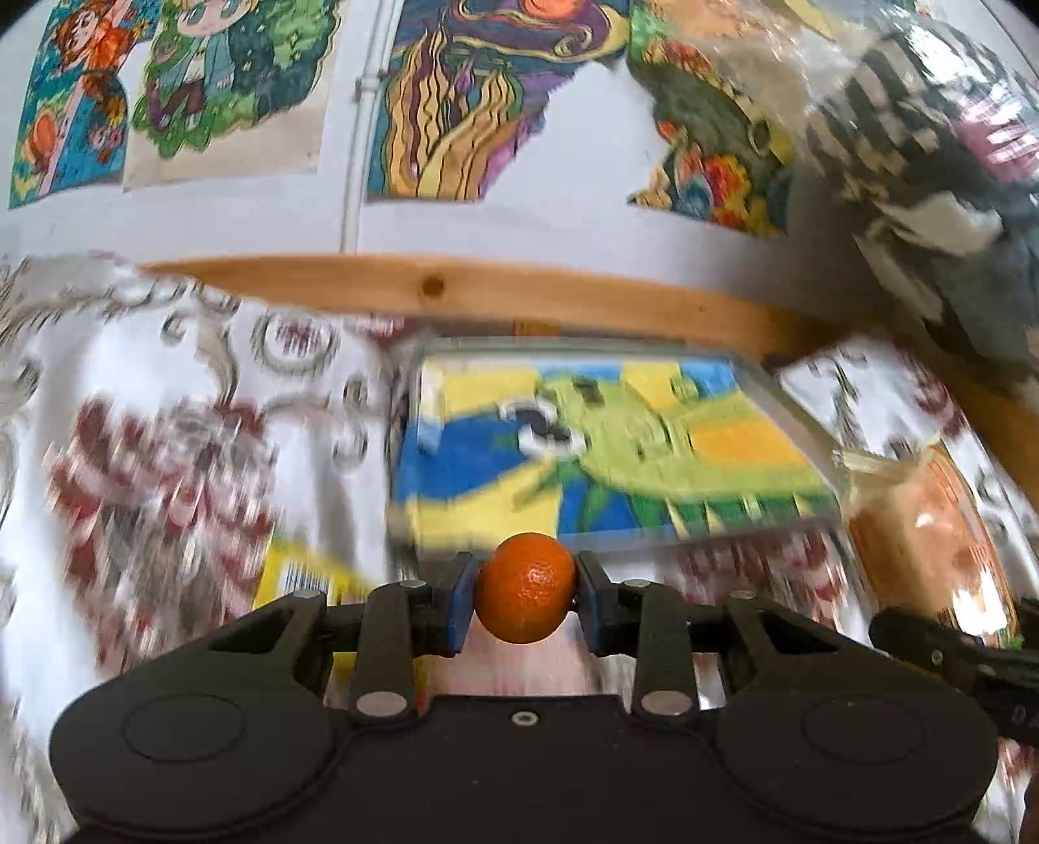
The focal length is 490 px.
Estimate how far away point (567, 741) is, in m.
0.054
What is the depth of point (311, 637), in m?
0.078
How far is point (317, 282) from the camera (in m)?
0.404
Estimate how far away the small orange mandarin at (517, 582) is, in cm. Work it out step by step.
Real size ≈ 2.7 cm
Edges: (488, 560), (564, 617)
Size in the image = sqrt((564 - 488)^2 + (617 - 560)^2) = 95 px
Distance from the camera = focal length * real size / size in the image = 490 * 2.7 / 95 = 13.9 cm
